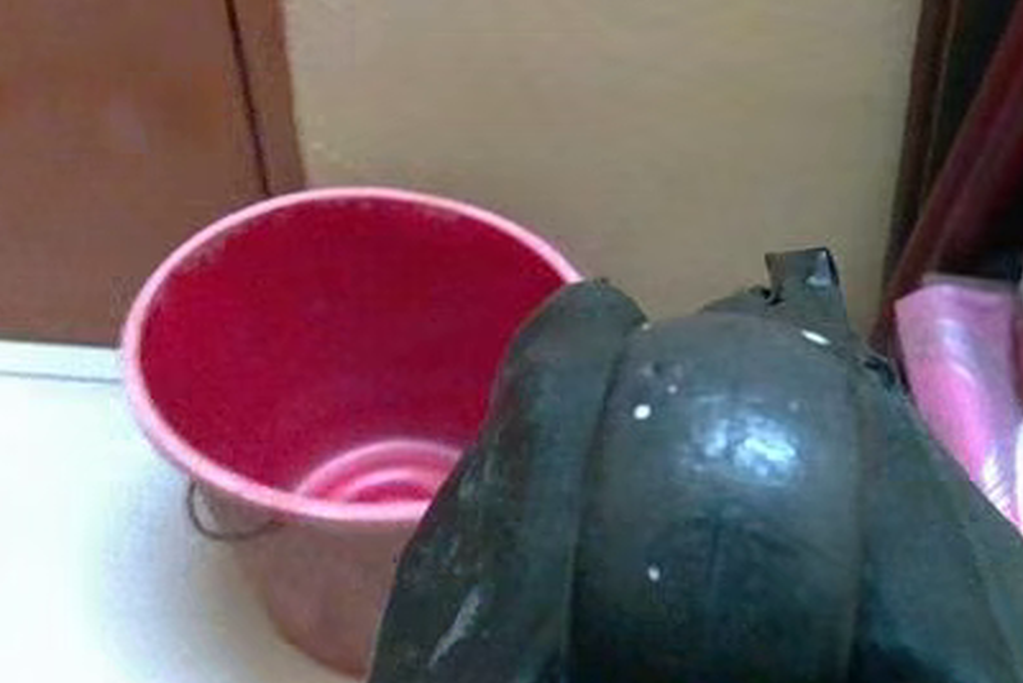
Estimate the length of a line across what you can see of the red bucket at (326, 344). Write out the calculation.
Real size ≈ 26.0 cm
Endpoints: (222, 538), (408, 193)
Apparent size = √((408 − 222)² + (538 − 193)²) = 392 px
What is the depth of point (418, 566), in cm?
6.9
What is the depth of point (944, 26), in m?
0.629
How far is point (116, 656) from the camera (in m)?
0.764
